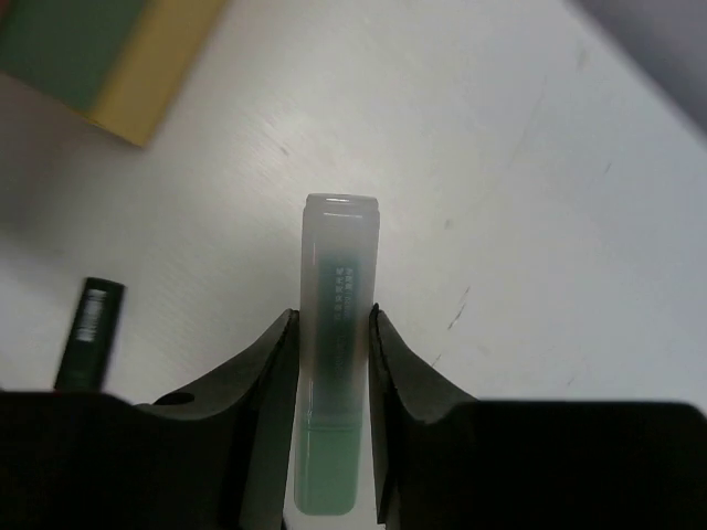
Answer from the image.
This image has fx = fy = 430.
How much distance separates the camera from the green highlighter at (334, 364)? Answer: Approx. 0.141 meters.
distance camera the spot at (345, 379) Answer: Approx. 0.142 meters.
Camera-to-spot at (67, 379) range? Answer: Approx. 0.264 meters.
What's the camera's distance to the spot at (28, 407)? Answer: Approx. 0.033 meters.
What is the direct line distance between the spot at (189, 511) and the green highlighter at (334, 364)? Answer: Approx. 0.088 meters.
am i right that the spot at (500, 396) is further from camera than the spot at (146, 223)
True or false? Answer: True.
